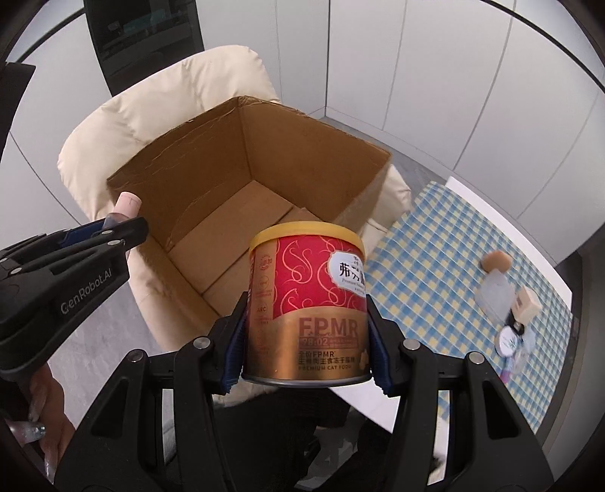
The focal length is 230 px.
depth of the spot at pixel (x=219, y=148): 40cm.
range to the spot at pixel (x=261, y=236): 10cm.
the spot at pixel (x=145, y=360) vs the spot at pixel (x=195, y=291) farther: The spot at pixel (x=195, y=291).
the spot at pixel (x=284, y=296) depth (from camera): 8cm.
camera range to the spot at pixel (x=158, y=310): 26cm.
